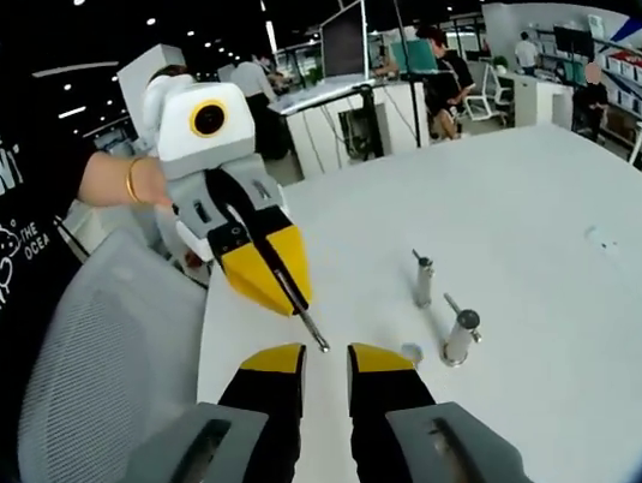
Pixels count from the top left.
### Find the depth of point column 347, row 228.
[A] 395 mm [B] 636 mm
A

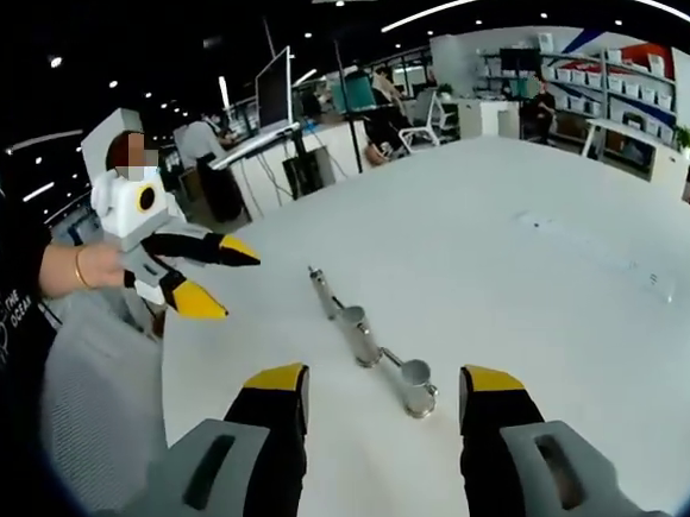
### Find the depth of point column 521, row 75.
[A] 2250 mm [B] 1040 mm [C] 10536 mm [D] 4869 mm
A

